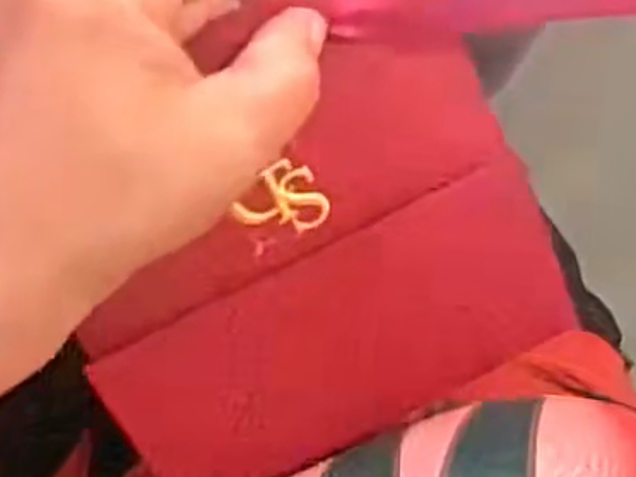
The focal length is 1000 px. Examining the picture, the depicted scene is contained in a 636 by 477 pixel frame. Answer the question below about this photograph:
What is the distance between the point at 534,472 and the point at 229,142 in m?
0.118

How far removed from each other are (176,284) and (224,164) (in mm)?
64

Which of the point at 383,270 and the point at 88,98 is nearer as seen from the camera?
the point at 88,98

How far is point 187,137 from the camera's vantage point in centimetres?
23.0

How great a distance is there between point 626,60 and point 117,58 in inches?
42.85

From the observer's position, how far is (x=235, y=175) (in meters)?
0.239

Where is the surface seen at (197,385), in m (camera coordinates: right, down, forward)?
(-0.035, 0.043, 0.300)

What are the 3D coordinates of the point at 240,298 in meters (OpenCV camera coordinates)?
(-0.023, 0.017, 0.295)

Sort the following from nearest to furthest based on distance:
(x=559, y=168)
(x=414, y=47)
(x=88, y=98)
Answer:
(x=88, y=98), (x=414, y=47), (x=559, y=168)

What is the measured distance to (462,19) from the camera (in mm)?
276

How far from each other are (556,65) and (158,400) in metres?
1.020

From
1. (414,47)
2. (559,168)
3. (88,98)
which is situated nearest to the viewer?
(88,98)

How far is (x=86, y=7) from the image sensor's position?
0.220m

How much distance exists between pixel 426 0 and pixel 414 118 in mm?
34

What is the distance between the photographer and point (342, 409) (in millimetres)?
313

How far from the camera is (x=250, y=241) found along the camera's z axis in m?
0.288

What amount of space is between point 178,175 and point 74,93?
2.9 cm

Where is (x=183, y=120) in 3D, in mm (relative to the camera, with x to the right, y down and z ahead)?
(-30, -27, 229)

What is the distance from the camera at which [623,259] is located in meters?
1.263

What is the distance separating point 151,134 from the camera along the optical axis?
0.224 meters

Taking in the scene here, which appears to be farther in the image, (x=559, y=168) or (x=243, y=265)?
(x=559, y=168)

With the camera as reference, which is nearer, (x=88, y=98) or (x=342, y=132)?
(x=88, y=98)

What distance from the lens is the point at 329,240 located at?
0.965ft
